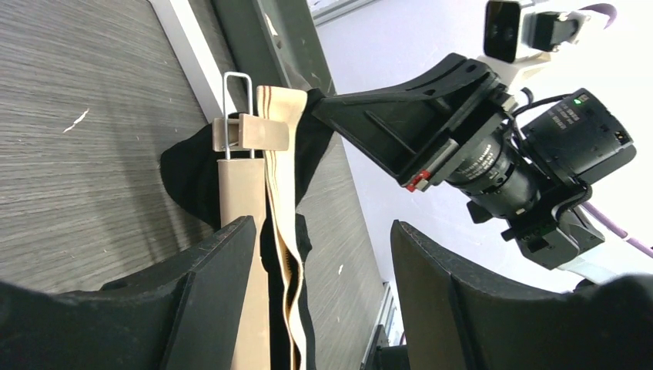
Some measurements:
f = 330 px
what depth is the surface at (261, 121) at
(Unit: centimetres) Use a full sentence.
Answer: The distance from the camera to the surface at (261, 121) is 20.2 centimetres.
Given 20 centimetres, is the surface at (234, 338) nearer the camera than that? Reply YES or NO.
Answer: YES
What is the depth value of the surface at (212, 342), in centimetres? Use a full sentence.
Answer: The z-distance from the camera to the surface at (212, 342) is 9.6 centimetres.
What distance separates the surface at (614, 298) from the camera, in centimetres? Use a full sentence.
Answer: The z-distance from the camera to the surface at (614, 298) is 3.8 centimetres.
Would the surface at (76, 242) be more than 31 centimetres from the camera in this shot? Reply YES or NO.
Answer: NO
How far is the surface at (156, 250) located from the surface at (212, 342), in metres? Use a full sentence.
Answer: Taking depth into account, the surface at (156, 250) and the surface at (212, 342) are 0.157 metres apart.
